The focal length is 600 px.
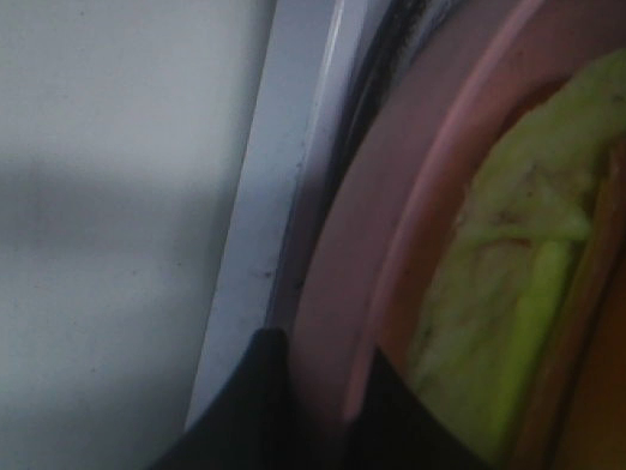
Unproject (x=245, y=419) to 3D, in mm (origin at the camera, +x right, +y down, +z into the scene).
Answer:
(-9, 25, 83)

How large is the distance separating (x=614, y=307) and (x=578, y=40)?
0.178 feet

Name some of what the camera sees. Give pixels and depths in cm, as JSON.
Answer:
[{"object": "pink plate", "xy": [337, 300], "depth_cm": 8.8}, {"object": "sandwich", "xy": [498, 288], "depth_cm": 11.7}]

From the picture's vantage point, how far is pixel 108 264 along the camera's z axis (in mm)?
172

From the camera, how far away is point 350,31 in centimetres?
13.6

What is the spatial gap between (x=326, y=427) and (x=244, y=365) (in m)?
0.018

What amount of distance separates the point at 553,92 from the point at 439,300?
0.160ft

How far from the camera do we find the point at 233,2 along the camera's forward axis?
17.2 centimetres

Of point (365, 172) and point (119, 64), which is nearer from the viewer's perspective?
point (365, 172)

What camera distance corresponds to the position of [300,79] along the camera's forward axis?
14.2 centimetres

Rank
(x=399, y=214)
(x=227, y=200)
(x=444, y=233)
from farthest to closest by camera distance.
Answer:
1. (x=227, y=200)
2. (x=444, y=233)
3. (x=399, y=214)

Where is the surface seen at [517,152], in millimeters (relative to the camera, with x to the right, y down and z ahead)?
(40, -16, 118)

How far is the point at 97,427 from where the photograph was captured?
0.600ft

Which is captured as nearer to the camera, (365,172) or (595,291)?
(365,172)

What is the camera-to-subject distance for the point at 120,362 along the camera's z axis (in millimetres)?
182

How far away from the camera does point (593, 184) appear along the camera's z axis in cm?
12.0

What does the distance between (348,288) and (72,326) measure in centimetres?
11.4

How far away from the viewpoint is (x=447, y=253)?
11.7 cm
